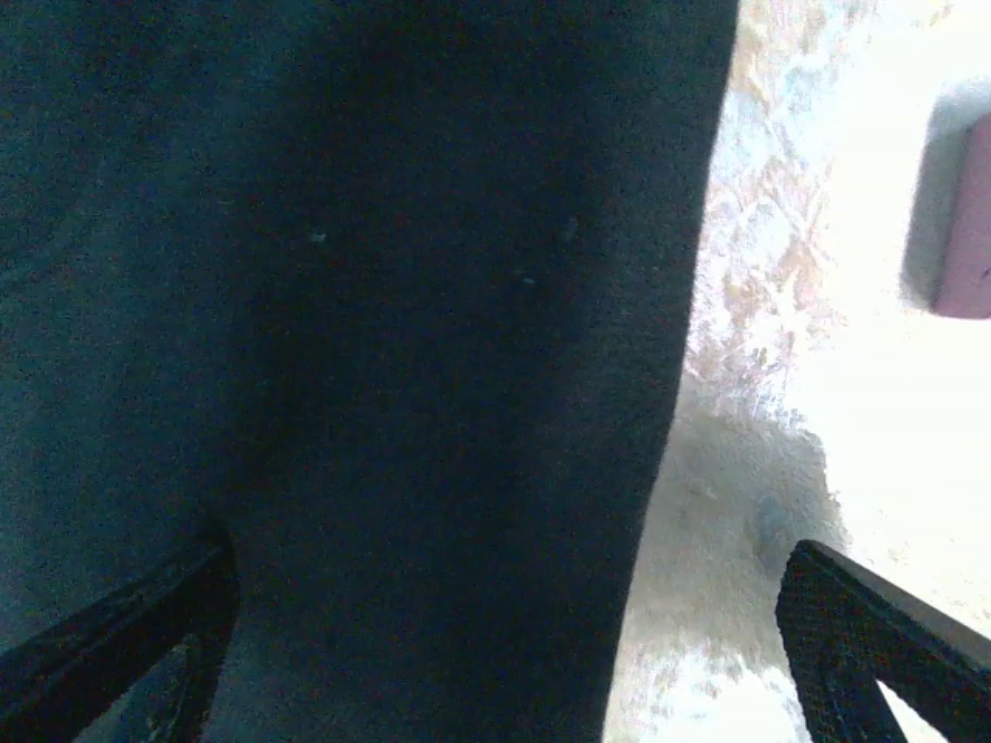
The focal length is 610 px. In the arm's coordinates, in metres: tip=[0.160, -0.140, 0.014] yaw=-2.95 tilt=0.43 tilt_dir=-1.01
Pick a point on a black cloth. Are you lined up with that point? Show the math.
Black cloth: at (349, 263)
Going straight down, the gripper lands at: (509, 563)
Gap right in the picture ~ -0.026 m
Gap up in the picture ~ 0.049 m
Picture right, in the arm's axes = (cos(yaw), sin(yaw)) = (cos(-2.95), sin(-2.95)) = (-0.982, -0.190)
Picture up, in the arm's axes = (-sin(yaw), cos(yaw)) = (0.190, -0.982)
Move = gap right * picture right + gap up * picture up = -0.026 * (-0.982, -0.190) + 0.049 * (0.190, -0.982) = (0.035, -0.043) m
New position = tip + move = (0.160, -0.140) + (0.035, -0.043) = (0.195, -0.183) m
Distance to move = sqrt(0.035**2 + (-0.043)**2) = 0.055 m
Lined up (within 0.02 m)? 0.055 >= 0.02, so no
